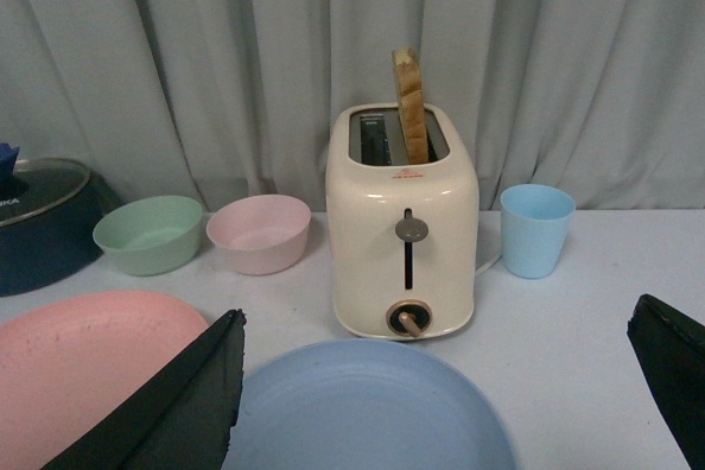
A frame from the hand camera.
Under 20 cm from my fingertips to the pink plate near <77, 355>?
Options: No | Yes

No

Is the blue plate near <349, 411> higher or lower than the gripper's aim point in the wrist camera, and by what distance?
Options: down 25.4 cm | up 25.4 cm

down 25.4 cm

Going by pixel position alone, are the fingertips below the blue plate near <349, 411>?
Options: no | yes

no

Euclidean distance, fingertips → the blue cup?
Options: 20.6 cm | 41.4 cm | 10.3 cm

41.4 cm

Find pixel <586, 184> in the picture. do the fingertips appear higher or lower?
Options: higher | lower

lower

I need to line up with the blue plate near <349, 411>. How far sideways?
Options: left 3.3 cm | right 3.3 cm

left 3.3 cm

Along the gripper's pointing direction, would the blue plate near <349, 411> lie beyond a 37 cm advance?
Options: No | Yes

No

